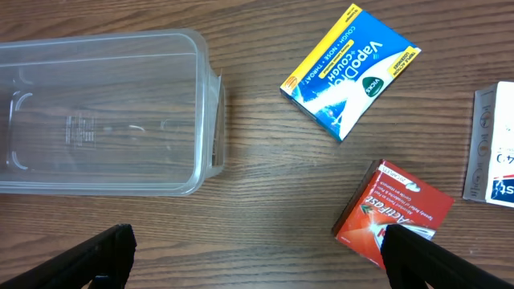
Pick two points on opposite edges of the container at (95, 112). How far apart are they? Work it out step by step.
True size ≈ 13.3 cm
Edge pixels: (113, 34), (113, 194)
Size in pixels = 194 - 34 = 160 px
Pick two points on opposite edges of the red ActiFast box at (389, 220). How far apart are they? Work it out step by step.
True size ≈ 8.4 cm
Edge pixels: (366, 257), (416, 178)
Size in pixels = √((416 - 366)² + (257 - 178)²) = 93 px
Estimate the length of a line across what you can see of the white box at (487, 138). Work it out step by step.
True size ≈ 10.5 cm
Edge pixels: (487, 87), (487, 202)
Size in pixels = 202 - 87 = 115 px
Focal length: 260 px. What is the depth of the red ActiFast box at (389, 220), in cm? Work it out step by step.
Depth = focal length · true size / size in pixels = 260 · 8.4 / 93 = 23.5 cm
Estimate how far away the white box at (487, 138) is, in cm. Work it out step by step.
Depth = focal length · true size / size in pixels = 260 · 10.5 / 115 = 23.7 cm
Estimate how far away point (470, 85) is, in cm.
25.9
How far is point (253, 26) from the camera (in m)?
0.302
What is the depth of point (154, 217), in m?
0.304
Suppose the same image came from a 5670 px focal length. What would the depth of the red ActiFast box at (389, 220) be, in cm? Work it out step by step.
Depth = focal length · true size / size in pixels = 5670 · 8.4 / 93 = 512.1 cm
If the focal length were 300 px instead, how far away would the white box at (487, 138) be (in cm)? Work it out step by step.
Depth = focal length · true size / size in pixels = 300 · 10.5 / 115 = 27.4 cm
